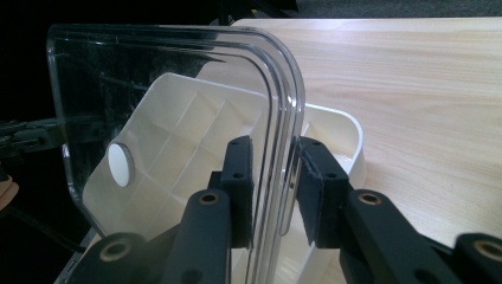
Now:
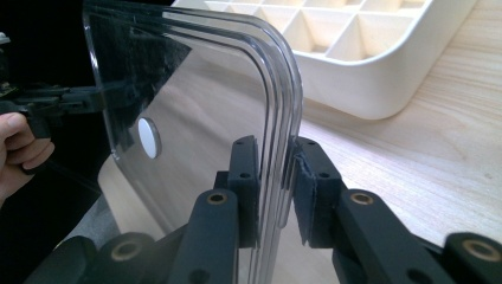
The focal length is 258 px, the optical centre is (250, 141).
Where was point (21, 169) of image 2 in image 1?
out of view
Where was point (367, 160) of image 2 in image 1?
out of view
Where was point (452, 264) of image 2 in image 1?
on the gripper
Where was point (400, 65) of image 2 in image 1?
out of view
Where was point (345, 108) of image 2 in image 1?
out of view
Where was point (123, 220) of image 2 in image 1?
out of view
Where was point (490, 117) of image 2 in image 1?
out of view
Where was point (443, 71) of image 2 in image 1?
out of view
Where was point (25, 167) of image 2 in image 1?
out of view
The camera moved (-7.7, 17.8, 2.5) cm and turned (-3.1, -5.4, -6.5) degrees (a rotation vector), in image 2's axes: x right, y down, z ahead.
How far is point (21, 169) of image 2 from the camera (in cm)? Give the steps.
Same point in image 1: out of view, so can't triangulate
Depth by eye ≈ 32.8 cm
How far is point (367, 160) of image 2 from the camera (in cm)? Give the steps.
Same point in image 1: out of view, so can't triangulate
Depth by eye ≈ 19.0 cm
